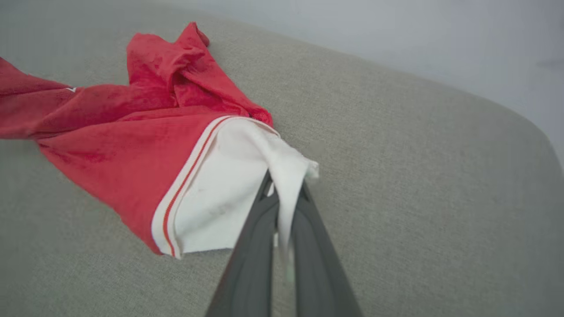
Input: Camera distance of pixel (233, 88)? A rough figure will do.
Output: About 11 in.
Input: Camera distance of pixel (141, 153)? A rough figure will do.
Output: About 7 in.
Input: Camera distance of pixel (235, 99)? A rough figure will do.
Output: About 10 in.
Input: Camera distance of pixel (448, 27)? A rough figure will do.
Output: About 15 in.
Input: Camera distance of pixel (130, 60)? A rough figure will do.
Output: About 11 in.
